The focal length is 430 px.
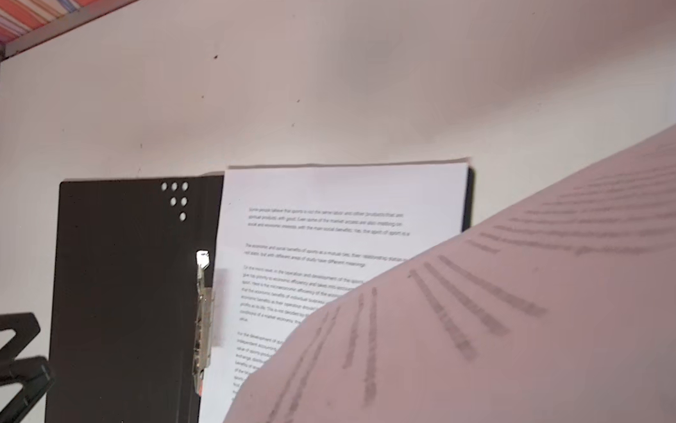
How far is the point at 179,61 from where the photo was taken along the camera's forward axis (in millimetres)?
458

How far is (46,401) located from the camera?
482 mm

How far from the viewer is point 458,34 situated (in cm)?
35.2

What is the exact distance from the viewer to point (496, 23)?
0.343m

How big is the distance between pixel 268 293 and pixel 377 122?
162mm

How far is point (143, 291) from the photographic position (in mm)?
438

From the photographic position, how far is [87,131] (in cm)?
50.7

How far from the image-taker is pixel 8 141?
1.905 feet

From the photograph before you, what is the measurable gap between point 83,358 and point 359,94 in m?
0.421

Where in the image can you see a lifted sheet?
[516, 375]

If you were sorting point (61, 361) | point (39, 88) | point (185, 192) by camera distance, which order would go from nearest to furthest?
point (185, 192) → point (61, 361) → point (39, 88)

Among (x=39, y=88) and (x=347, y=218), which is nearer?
(x=347, y=218)

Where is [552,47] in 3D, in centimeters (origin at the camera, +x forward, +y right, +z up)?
(32.8, 13.2, 9.6)

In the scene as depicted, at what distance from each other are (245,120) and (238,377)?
22.8 cm

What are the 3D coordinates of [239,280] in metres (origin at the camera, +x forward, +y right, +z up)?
(0.391, -0.094, -0.061)

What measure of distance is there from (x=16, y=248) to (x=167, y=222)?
303mm

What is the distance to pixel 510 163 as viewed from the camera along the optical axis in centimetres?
32.6

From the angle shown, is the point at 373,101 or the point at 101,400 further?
the point at 101,400
